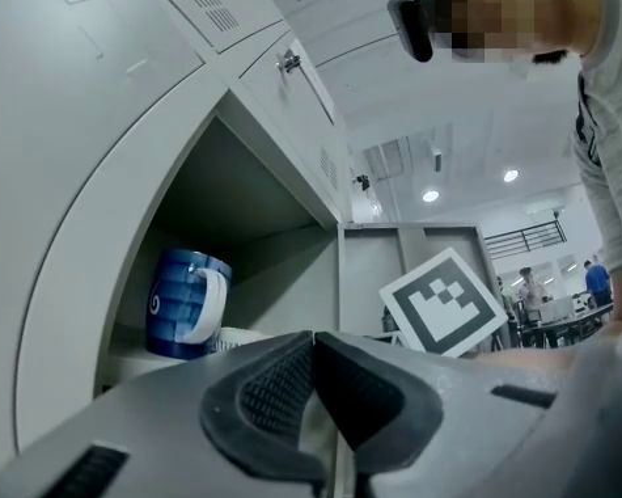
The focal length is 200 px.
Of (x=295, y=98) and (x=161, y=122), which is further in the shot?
(x=295, y=98)

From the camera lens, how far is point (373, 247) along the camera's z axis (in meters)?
0.310

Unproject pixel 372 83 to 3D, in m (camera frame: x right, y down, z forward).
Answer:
(0.516, -1.396, 1.305)

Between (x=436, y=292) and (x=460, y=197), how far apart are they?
6.926m

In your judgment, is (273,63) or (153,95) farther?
(273,63)

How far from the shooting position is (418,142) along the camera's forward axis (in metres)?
4.132

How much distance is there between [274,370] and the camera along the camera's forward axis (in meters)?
0.075

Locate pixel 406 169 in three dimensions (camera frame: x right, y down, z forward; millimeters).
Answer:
(2683, -2212, 4937)

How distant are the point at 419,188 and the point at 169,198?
6245 mm

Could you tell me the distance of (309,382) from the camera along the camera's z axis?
10.1 centimetres

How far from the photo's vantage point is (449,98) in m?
1.233

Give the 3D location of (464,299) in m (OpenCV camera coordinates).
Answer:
(0.098, 0.034, 0.106)

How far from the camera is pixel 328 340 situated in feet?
0.323

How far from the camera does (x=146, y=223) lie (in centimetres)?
8.4

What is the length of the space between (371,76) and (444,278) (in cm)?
188.4

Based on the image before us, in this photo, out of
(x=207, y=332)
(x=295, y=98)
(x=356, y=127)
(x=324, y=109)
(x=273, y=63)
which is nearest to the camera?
(x=207, y=332)

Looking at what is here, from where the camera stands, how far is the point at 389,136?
1.506 meters

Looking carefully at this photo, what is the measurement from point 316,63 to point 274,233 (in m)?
1.649

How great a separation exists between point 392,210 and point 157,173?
6.840m

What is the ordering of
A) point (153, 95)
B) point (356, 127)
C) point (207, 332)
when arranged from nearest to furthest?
1. point (153, 95)
2. point (207, 332)
3. point (356, 127)

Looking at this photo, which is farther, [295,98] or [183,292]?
[295,98]

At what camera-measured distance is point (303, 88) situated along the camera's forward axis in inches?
12.27

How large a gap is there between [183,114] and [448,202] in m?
7.006
